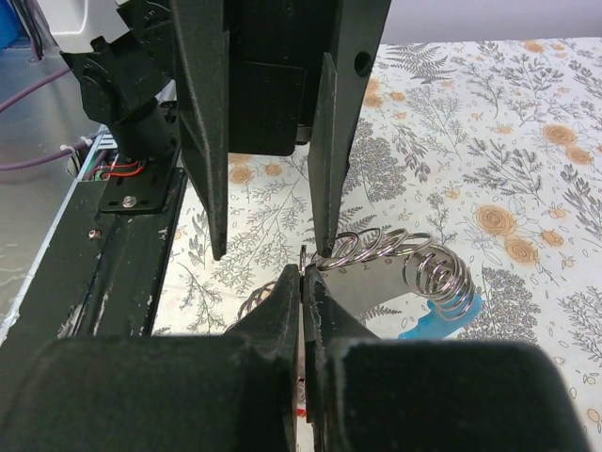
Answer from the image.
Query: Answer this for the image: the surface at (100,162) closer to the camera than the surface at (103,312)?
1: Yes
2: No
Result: 2
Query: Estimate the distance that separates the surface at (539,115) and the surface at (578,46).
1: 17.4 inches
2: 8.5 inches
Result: 2
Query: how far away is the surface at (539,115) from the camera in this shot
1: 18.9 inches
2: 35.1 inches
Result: 1
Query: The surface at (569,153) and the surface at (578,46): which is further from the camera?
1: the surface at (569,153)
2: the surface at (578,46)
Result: 2
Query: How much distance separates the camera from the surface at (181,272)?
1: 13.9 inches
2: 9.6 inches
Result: 1
